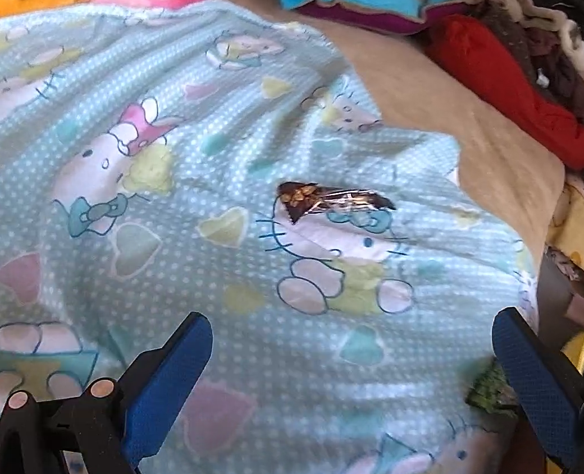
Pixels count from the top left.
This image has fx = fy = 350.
What is the depth value of the spot at column 370, row 151?
A) 10.9 inches
B) 23.6 inches
-> A) 10.9 inches
Which is closer to the camera if you compare the spot at column 183, row 97 and the spot at column 200, row 220?
A) the spot at column 200, row 220
B) the spot at column 183, row 97
-> A) the spot at column 200, row 220
What distance is the spot at column 373, row 469 from the camera at?
A) 25.4 inches
B) 5.3 inches
C) 55.3 inches
D) 11.6 inches
-> B) 5.3 inches
Which is farther away in this picture, the spot at column 365, row 32 or the spot at column 283, row 212?
A) the spot at column 365, row 32
B) the spot at column 283, row 212
-> A) the spot at column 365, row 32
Please verify whether the lens is less than 13 inches from the spot at column 145, row 64.
A) No
B) Yes
-> B) Yes
Checking: how far is the spot at column 365, row 32 from the spot at column 370, row 151?
A) 8.8 inches
B) 18.7 inches
-> B) 18.7 inches
